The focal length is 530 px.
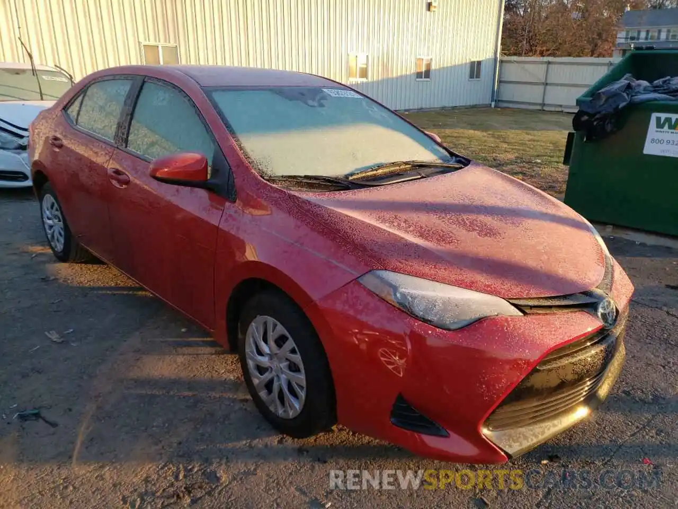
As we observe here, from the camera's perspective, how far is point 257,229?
2439mm

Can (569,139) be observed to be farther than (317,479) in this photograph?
Yes

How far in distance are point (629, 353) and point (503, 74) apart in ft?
75.8

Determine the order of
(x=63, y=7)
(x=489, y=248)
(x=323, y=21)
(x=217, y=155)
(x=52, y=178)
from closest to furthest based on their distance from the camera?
1. (x=489, y=248)
2. (x=217, y=155)
3. (x=52, y=178)
4. (x=63, y=7)
5. (x=323, y=21)

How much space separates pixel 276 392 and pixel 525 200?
170 centimetres

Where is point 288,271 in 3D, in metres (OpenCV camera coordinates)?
(-0.21, 0.07, 2.24)

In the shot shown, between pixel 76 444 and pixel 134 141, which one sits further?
pixel 134 141

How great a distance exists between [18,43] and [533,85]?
19.6 meters

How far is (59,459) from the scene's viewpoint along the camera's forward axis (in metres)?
2.39

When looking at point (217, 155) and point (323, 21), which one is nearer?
point (217, 155)

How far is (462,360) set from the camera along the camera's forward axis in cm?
192

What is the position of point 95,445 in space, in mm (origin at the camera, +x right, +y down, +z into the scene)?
(-1140, 894, 2486)

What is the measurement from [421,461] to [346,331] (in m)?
0.84

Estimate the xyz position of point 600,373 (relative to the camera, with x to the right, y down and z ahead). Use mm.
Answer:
(1134, 516, 2303)

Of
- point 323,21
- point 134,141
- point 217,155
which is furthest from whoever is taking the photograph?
point 323,21

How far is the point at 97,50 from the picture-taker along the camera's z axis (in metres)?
11.7

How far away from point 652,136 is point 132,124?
15.7 ft

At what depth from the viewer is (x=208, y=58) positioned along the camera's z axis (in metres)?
13.7

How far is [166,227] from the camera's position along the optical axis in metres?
2.99

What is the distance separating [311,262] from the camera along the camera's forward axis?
220 cm

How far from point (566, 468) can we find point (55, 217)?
167 inches

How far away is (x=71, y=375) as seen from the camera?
3031 millimetres

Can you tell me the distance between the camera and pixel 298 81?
351 cm
